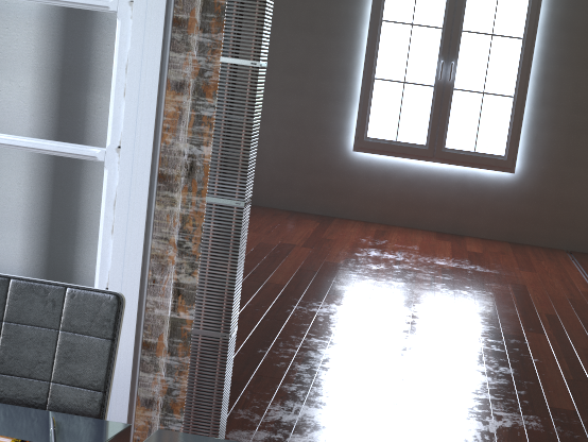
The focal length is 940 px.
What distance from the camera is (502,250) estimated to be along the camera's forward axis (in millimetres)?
8647

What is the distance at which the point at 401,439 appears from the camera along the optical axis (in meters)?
3.94

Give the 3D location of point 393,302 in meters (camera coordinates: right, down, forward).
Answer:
(0.66, 0.54, 6.23)

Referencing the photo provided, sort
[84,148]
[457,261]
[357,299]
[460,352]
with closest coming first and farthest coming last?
[84,148]
[460,352]
[357,299]
[457,261]

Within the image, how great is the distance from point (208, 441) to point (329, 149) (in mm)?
7302

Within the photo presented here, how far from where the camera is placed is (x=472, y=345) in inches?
214

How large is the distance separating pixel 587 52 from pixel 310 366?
5370 millimetres

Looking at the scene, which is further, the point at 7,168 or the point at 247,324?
the point at 247,324

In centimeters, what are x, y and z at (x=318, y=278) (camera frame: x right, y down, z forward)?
(18, 41, 665)

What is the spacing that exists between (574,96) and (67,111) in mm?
6693

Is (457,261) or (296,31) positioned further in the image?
(296,31)

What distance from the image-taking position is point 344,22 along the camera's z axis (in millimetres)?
9077

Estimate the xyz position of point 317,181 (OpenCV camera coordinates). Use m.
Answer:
(0.24, -0.40, 9.36)

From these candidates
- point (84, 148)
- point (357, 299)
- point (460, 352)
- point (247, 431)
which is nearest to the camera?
point (84, 148)

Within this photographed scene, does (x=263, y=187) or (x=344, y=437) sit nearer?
(x=344, y=437)

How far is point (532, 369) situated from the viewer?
511 centimetres

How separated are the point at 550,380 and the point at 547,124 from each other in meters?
4.49

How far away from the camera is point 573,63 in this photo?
8797 millimetres

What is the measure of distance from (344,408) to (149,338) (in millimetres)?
1601

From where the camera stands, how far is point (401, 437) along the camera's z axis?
3.96m

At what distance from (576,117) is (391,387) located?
5174mm

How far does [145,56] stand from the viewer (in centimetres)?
271

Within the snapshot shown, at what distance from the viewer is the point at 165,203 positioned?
2775mm
